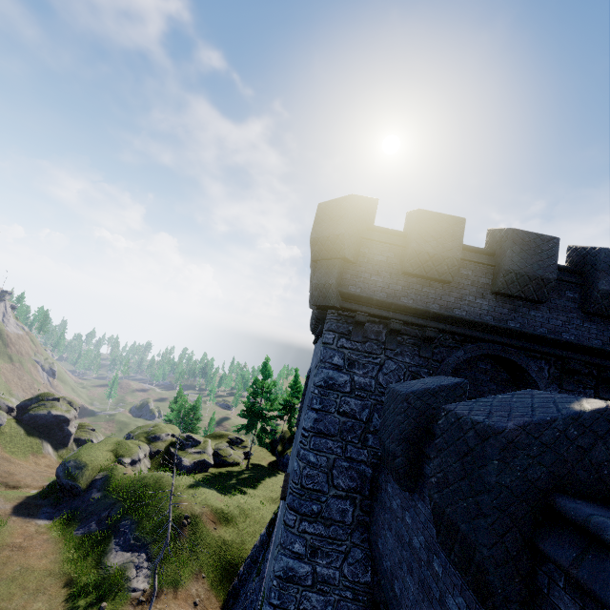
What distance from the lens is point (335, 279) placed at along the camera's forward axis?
849 cm

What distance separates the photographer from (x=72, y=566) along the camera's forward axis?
16.4 metres

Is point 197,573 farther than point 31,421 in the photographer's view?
No

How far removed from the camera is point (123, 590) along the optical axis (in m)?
15.0

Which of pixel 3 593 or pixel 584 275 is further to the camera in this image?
pixel 3 593

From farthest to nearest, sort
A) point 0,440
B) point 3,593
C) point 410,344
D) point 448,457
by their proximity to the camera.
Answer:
1. point 0,440
2. point 3,593
3. point 410,344
4. point 448,457

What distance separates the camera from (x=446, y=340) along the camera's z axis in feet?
29.0

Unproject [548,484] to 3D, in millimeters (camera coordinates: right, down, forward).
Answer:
(2395, 1767, 3000)

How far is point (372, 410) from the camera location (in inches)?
336

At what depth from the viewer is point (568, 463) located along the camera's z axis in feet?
9.94

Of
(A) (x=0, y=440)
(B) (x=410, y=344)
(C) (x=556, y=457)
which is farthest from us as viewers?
(A) (x=0, y=440)

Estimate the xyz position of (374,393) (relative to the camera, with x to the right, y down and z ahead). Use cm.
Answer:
(195, 249, 862)

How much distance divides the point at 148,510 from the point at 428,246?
881 inches

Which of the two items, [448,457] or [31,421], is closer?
[448,457]

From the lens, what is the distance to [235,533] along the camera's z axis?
66.5 feet

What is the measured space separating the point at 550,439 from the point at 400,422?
3.10 m

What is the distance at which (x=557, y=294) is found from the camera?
8.55m

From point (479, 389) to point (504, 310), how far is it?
2.75 metres

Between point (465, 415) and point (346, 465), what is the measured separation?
5.53 meters

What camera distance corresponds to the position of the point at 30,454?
1271 inches

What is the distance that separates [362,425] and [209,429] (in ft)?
240

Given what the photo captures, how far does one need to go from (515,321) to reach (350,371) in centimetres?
475

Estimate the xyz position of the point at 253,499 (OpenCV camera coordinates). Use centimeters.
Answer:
(-431, 1617, 2530)
